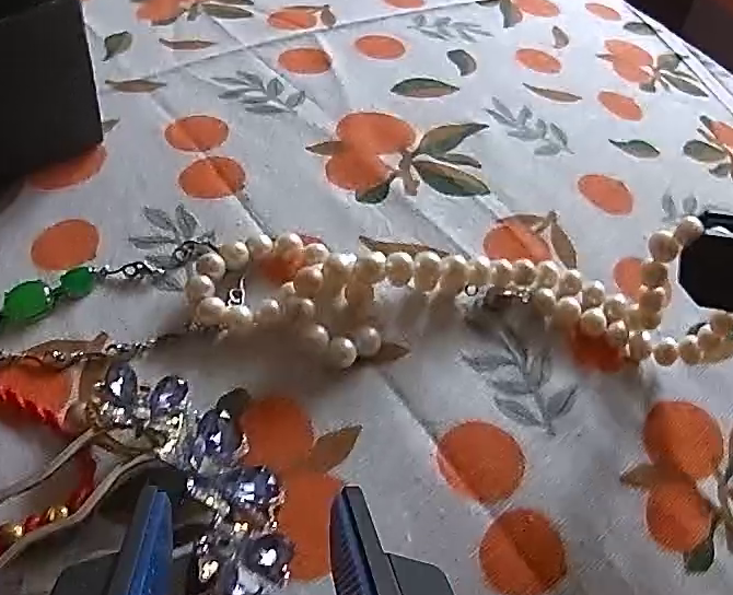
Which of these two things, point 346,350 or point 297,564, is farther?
point 346,350

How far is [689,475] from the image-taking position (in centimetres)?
15.8

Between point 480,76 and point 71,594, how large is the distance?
243mm

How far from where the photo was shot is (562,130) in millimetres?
246

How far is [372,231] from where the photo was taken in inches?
7.74

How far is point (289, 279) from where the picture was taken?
0.178m

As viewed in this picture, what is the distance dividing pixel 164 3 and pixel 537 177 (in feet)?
0.601

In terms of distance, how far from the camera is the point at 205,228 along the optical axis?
18.9cm

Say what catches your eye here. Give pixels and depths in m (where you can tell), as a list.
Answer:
- pearl necklace (418, 279)
- bed (528, 143): 0.237 m

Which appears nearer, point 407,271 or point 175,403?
point 175,403

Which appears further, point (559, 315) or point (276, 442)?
point (559, 315)

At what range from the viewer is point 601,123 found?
255 millimetres

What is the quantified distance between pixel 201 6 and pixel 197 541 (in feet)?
0.805

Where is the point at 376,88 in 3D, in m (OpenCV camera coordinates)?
(0.006, -0.079, 0.247)

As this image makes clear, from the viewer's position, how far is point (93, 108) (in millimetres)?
194

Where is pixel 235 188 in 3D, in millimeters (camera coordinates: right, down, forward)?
(-39, -34, 201)

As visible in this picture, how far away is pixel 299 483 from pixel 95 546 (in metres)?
0.046

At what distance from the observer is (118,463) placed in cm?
13.4
